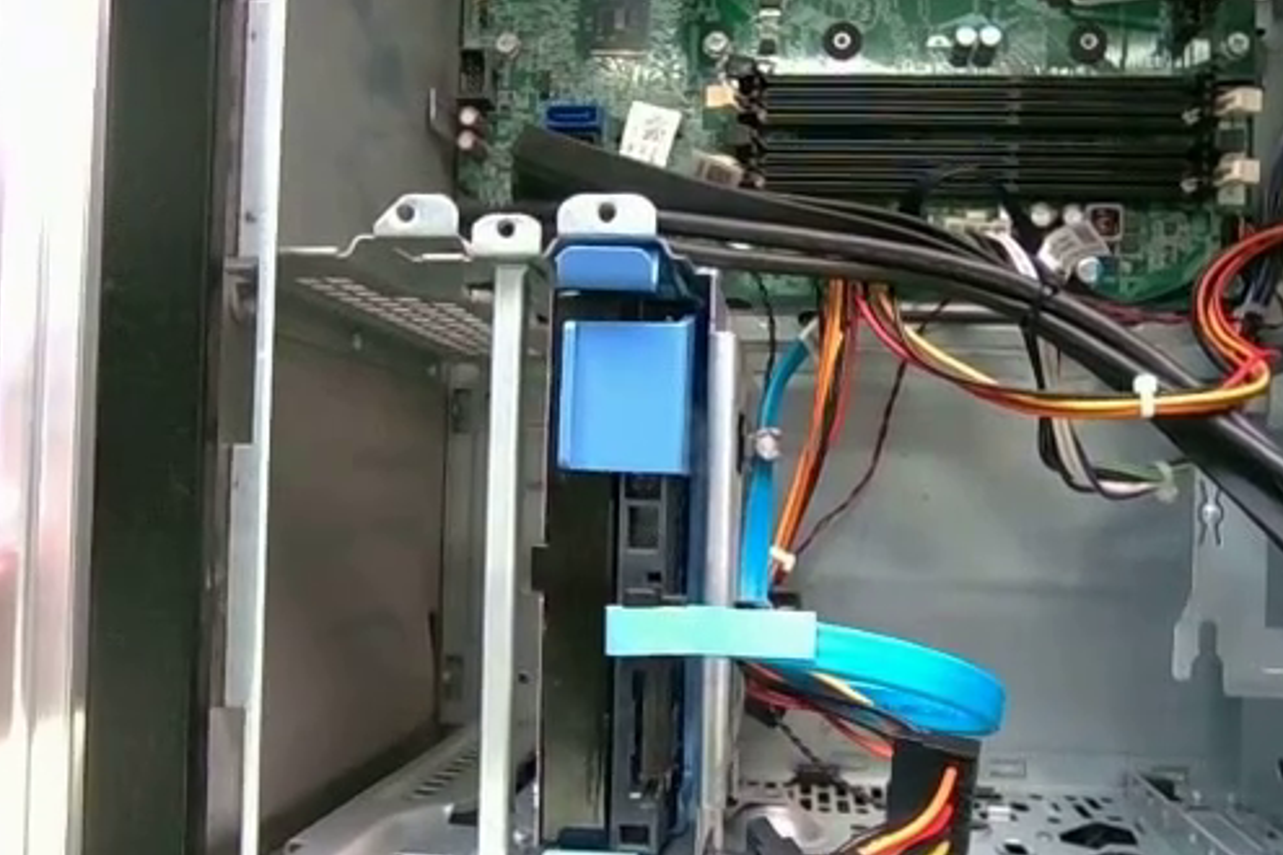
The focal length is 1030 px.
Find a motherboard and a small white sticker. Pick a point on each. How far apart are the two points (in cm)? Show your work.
Motherboard: at (861, 29), depth ≈ 31.8 cm
Small white sticker: at (654, 125), depth ≈ 25.2 cm
Difference across the image ≈ 8.1 cm
Depth difference = 31.8 - 25.2 = 6.6 cm
Straight-line distance = √(difference across the image² + depth difference²) = √(8.1² + 6.6²) = 10.4 cm
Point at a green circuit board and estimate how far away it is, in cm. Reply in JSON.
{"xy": [579, 16], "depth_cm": 32.5}
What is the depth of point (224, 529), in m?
0.174
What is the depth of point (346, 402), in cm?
26.2
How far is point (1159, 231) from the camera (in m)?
0.312
